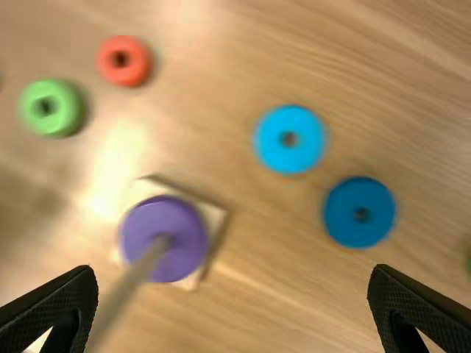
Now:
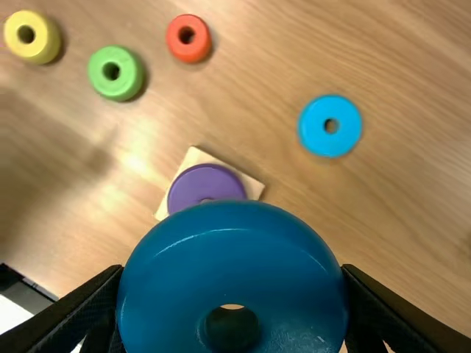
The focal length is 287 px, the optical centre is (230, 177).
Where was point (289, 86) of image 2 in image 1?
[241, 100]
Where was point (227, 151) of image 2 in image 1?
[183, 178]
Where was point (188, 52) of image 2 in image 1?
[126, 76]
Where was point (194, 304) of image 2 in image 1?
moved
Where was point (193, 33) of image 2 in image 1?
[128, 55]
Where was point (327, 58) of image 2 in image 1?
[280, 65]
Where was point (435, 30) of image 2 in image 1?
[395, 22]
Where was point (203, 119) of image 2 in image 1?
[152, 146]
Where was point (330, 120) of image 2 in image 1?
[289, 134]
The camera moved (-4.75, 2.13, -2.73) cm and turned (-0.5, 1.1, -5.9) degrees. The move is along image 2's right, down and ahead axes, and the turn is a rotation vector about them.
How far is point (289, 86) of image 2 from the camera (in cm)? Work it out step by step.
Match in image 1: (241, 100)
Lens distortion: small
Without the rotation = (241, 100) rotated by (0.5, -1.1, 5.9) degrees = (244, 99)
Disparity in x = 244 - 289 = -45 px
Pixels from centre = 244 - 230 = 14 px
Depth = (focal length * move right - pixels from centre * move ahead) / disparity = (287 * (-4.75) - 14 * (-2.73)) / (-45) = (-1363.25 - (-38.22)) / (-45) = -1325.03 / (-45) = 29.4 cm
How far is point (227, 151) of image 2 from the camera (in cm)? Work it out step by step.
Match in image 1: (183, 178)
Lens distortion: small
Without the rotation = (183, 178) rotated by (0.5, -1.1, 5.9) degrees = (178, 170)
Disparity in x = 178 - 227 = -49 px
Pixels from centre = 178 - 230 = -52 px
Depth = (focal length * move right - pixels from centre * move ahead) / disparity = (287 * (-4.75) - (-52) * (-2.73)) / (-49) = (-1363.25 - 141.96) / (-49) = -1505.21 / (-49) = 30.7 cm
